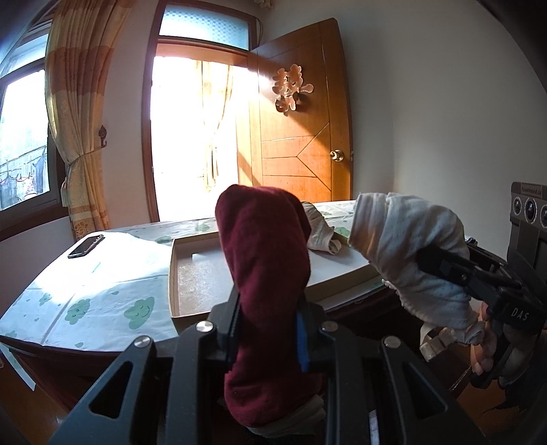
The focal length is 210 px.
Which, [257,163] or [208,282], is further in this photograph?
[257,163]

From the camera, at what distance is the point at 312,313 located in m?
0.079

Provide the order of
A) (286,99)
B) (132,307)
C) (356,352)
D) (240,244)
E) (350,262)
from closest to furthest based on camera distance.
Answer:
(356,352), (240,244), (132,307), (350,262), (286,99)

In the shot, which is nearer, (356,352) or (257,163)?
(356,352)

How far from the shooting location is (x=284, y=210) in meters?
0.099

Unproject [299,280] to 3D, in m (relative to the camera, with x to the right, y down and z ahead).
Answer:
(0.014, 0.020, 0.089)

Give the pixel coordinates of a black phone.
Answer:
(86, 246)

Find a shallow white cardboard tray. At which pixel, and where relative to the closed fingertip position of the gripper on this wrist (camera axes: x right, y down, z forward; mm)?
[191, 270], offset (-111, 19, 162)

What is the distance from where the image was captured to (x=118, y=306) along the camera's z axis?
200mm

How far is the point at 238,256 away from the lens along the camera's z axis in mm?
90

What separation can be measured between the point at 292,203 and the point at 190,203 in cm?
246.5

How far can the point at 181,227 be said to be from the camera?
50.1 cm

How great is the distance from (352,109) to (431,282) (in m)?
0.964

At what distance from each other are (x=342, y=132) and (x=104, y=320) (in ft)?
3.272

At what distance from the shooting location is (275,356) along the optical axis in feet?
0.256

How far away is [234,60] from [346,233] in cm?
144.4

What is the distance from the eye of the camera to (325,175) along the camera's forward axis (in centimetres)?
95.0

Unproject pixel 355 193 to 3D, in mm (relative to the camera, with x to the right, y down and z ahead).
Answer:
(415, -187, 912)

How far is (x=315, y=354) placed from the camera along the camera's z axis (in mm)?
60
